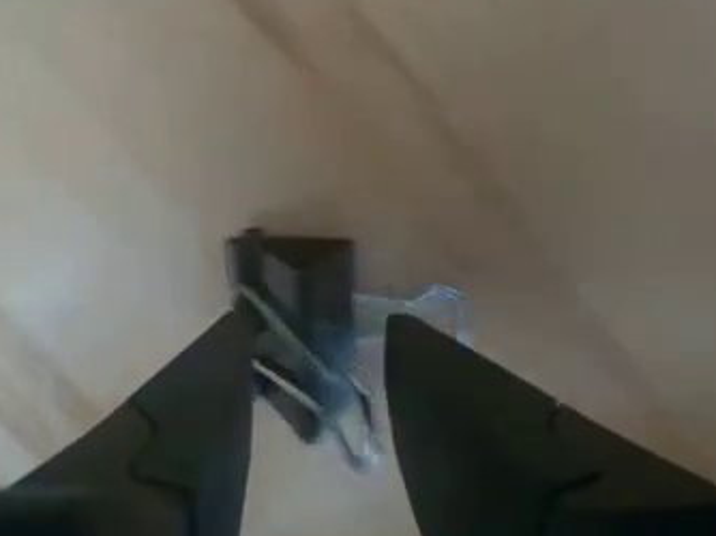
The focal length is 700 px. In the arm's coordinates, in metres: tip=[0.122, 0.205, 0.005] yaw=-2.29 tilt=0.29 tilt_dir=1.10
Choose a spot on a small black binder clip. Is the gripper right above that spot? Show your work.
Small black binder clip: at (296, 301)
Where the gripper would land: (342, 319)
Gap right in the picture ≈ -0.008 m
Gap up in the picture ≈ 0.004 m
Picture right, in the arm's axes = (cos(yaw), sin(yaw)) = (cos(-2.29), sin(-2.29)) = (-0.659, -0.752)
Picture up, in the arm's axes = (-sin(yaw), cos(yaw)) = (0.752, -0.659)
Move = gap right × picture right + gap up × picture up = -0.008 × (-0.659, -0.752) + 0.004 × (0.752, -0.659) = (0.008, 0.003) m
Target = tip + move = (0.122, 0.205) + (0.008, 0.003) = (0.130, 0.208) m
Length of the move = √(0.008² + 0.003²) = 0.009 m
Lined up (within 0.02 m)? 0.009 < 0.02, so yes
